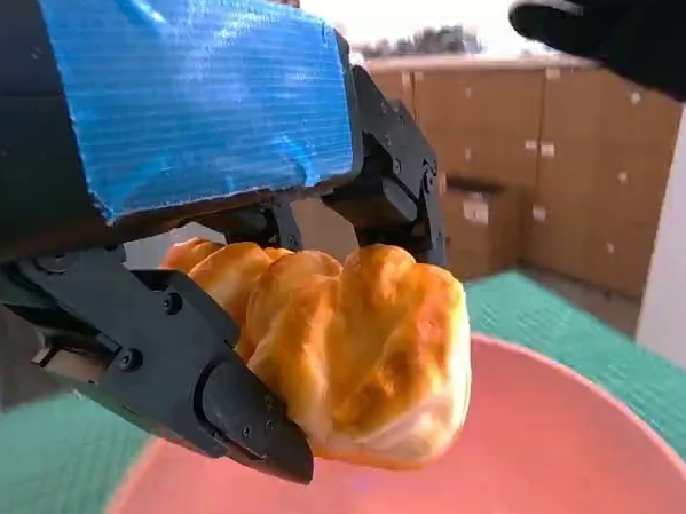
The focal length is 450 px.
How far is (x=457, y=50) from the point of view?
1.981m

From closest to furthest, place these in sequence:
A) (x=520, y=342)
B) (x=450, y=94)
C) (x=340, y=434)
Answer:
(x=340, y=434)
(x=520, y=342)
(x=450, y=94)

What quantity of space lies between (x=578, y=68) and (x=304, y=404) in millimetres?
1603

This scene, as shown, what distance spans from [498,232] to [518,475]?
4.955 feet

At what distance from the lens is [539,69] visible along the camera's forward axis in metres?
1.476

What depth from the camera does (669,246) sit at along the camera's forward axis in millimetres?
734

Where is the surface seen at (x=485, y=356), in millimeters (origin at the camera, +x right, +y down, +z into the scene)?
(73, 51, 228)

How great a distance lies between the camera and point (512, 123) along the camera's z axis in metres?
1.609

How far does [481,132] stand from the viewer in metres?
1.720

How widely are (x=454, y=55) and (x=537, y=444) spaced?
78.37 inches

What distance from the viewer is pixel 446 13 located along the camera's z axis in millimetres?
2041

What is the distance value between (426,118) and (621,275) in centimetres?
98.5

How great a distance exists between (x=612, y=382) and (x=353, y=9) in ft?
8.542

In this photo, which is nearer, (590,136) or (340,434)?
(340,434)

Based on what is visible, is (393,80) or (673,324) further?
(393,80)

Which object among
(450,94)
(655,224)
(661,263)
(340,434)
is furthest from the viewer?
(450,94)

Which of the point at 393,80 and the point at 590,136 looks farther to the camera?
the point at 393,80

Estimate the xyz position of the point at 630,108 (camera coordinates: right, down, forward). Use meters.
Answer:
(0.837, -0.434, 1.283)

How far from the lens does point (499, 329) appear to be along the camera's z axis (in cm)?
38.3

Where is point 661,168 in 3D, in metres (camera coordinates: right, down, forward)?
(0.906, -0.251, 1.252)

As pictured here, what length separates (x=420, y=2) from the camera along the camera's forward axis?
6.977ft

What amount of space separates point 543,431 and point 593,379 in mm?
131

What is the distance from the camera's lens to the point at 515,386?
0.727 feet
